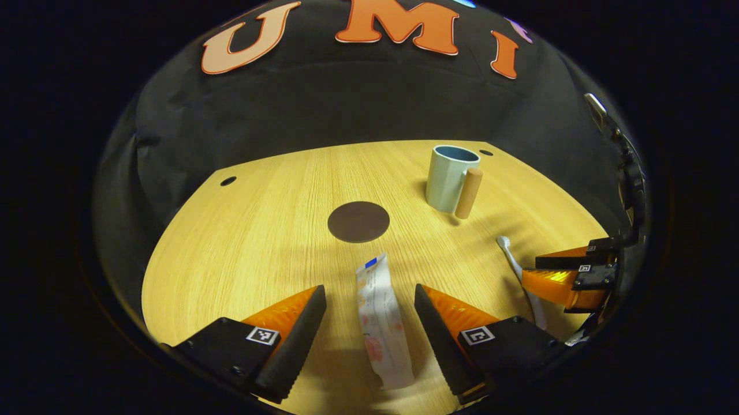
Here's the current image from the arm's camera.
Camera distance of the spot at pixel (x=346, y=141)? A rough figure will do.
58 centimeters

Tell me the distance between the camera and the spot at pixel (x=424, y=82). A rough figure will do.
44 centimeters

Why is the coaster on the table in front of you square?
It isn't square; the coaster is round.

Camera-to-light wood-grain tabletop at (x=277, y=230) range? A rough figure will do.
26 centimeters

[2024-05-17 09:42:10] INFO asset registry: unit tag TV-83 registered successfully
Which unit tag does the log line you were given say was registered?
TV-83

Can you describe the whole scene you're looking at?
I see a light wood-grain table with a mug, a dark round coaster and a crinkly, mostly white packet lying between my gripper's fingers. Another gripper with orange parts is at the right, near a slender pale utensil. Behind the table is a black cloth backdrop with big letters across the top.

